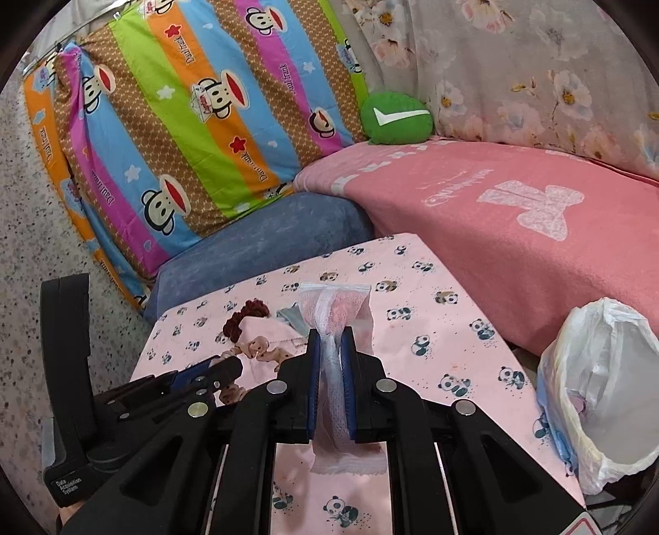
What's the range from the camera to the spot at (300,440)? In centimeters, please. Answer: 6.6 cm
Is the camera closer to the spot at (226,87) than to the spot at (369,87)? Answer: yes
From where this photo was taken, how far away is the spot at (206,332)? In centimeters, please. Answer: 44.8 cm
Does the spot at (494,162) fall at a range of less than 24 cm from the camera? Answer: no
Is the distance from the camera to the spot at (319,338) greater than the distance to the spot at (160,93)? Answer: no
